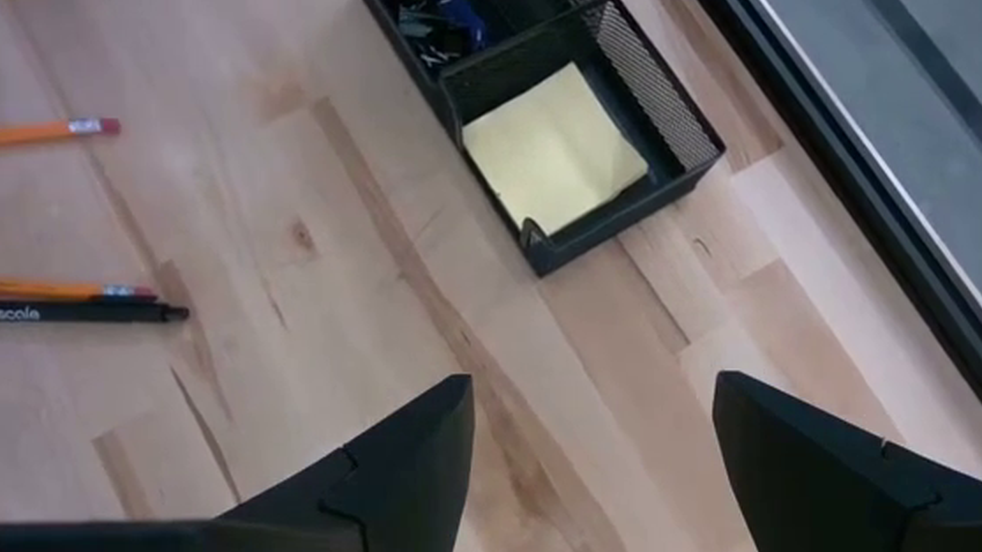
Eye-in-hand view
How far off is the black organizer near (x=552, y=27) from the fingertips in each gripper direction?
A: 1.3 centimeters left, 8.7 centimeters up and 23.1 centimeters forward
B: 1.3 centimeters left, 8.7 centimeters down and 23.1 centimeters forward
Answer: A
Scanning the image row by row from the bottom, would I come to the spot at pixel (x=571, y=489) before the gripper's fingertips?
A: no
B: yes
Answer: B
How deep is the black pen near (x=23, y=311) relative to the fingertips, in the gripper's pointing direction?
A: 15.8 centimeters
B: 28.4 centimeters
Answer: A
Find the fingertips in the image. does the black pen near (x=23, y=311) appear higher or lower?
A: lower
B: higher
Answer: B
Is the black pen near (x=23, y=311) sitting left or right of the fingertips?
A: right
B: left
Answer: B
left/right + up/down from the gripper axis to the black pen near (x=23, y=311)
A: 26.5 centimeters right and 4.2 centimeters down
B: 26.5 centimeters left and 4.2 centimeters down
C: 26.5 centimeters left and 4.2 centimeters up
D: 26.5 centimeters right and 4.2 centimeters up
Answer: B
